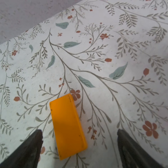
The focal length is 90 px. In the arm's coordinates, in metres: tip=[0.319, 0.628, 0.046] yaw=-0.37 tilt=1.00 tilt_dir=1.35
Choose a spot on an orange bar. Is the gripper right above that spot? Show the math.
Orange bar: pixel (67, 126)
Where the gripper would land: (78, 135)
Gap right in the image ≈ -0.013 m
Gap up in the image ≈ 0.008 m
Image right, in the arm's axes = (cos(yaw), sin(yaw)) = (cos(-0.37), sin(-0.37)) = (0.932, -0.362)
Image up, in the arm's axes = (-sin(yaw), cos(yaw)) = (0.362, 0.932)
Move = gap right * image right + gap up * image up = -0.013 * (0.932, -0.362) + 0.008 * (0.362, 0.932) = (-0.009, 0.012) m
New position = tip + move = (0.319, 0.628) + (-0.009, 0.012) = (0.310, 0.640) m
Length of the move = sqrt((-0.009)^2 + 0.012^2) = 0.015 m
Lined up (within 0.02 m)? 0.015 < 0.02, so yes
